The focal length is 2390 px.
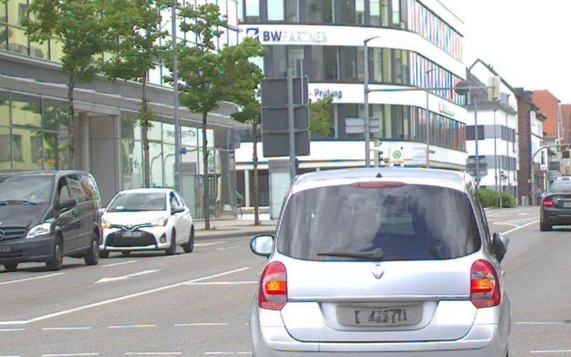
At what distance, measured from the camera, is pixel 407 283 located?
1449 cm

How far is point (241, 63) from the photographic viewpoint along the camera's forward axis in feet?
263

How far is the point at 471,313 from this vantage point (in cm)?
1452

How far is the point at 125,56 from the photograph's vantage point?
7236 cm

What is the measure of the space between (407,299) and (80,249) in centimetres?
2998

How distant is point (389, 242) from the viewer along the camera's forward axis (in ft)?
48.0

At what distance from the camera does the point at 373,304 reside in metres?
14.5

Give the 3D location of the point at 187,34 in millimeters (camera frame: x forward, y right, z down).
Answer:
(72728, -2963, -4333)

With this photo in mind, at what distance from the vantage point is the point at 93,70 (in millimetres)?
62109

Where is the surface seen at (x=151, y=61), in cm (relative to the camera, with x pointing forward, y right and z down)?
(7170, -400, -345)

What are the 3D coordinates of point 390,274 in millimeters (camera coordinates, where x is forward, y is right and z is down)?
(14555, 637, 583)

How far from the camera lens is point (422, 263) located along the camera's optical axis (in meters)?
14.6

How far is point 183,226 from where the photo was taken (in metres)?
52.7
